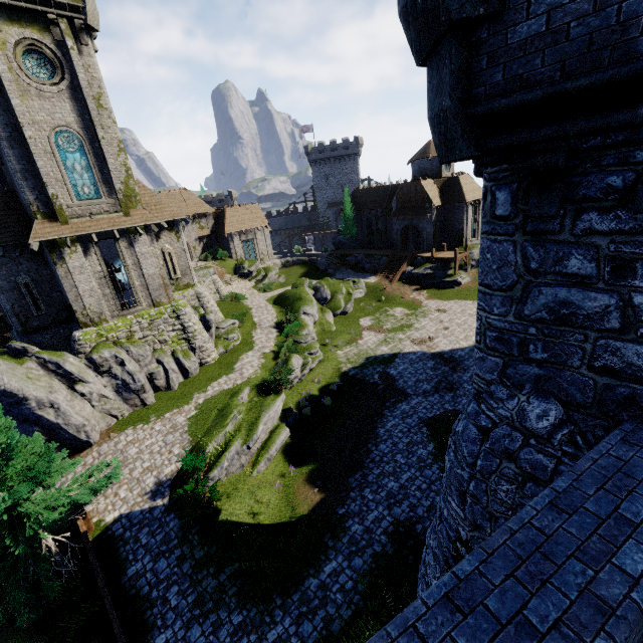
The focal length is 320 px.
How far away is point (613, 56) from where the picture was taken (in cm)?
297

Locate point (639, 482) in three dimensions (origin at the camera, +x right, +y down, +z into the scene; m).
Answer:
(3.36, 1.70, 3.40)

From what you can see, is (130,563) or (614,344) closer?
(614,344)

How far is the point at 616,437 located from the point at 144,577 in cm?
1629

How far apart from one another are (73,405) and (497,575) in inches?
883

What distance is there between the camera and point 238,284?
4106 cm

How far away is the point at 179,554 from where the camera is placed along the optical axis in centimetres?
1323

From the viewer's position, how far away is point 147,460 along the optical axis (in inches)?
663

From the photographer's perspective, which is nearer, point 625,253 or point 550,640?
point 550,640

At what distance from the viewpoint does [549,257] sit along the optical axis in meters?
4.28

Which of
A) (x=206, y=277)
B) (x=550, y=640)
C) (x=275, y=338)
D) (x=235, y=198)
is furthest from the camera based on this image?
(x=235, y=198)

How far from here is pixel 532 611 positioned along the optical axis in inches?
99.8

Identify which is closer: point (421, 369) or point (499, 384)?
point (499, 384)

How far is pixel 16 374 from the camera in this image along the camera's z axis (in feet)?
55.8

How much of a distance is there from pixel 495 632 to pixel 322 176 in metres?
72.7

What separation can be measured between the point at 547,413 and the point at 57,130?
2544 cm

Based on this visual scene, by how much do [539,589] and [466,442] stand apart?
317cm

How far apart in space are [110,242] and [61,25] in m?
32.7

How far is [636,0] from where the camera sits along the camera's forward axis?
2.77m

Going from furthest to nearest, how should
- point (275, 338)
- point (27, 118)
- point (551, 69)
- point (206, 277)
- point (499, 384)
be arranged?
1. point (206, 277)
2. point (275, 338)
3. point (27, 118)
4. point (499, 384)
5. point (551, 69)

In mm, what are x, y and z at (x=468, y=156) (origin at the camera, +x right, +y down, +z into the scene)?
(1880, -2110, 4105)

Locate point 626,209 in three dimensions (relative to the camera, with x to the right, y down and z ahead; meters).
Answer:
(3.42, -1.26, 3.61)

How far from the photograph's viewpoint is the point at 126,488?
15.7 m
